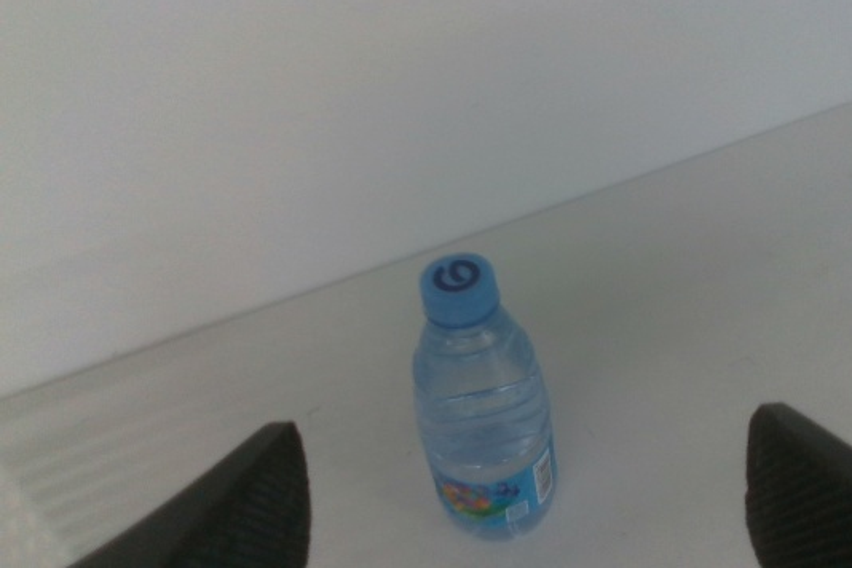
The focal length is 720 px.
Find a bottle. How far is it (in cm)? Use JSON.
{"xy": [481, 390], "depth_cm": 31.1}
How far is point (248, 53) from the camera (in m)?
0.436
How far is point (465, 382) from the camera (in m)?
0.307
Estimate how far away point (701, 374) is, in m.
0.461
